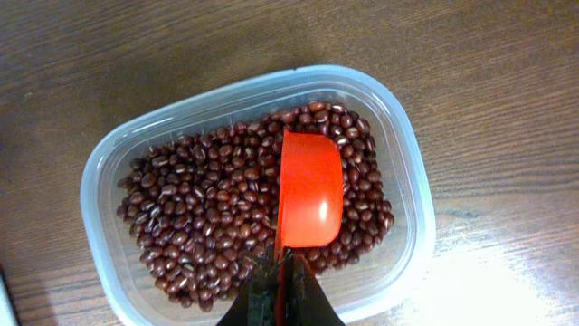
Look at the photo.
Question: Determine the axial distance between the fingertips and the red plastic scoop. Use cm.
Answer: ~4.0 cm

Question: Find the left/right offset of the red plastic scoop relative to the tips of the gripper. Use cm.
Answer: 1.0 cm right

